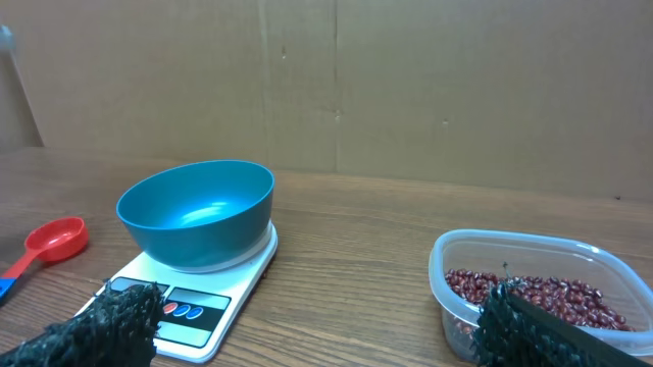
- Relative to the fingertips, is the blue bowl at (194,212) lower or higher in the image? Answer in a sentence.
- The blue bowl at (194,212) is higher in the image.
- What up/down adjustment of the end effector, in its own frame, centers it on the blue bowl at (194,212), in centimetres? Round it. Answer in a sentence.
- For the arm to point straight at the blue bowl at (194,212), its up/down shift in the end effector's frame is 15 cm down.
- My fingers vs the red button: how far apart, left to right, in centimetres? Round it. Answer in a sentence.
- Laterally, the red button lies away from the gripper tips by 15 cm to the left.
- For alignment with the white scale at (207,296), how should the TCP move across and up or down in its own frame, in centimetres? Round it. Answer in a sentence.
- To center the white scale at (207,296) on the tool axis, the gripper moves 12 cm to the left and 17 cm down.
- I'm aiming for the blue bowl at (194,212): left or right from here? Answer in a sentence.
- With the gripper as reference, the blue bowl sits to the left.
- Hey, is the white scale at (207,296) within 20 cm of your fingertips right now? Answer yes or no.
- no
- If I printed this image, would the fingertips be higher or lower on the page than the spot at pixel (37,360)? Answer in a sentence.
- In the image, the fingertips appear higher than the spot at pixel (37,360).
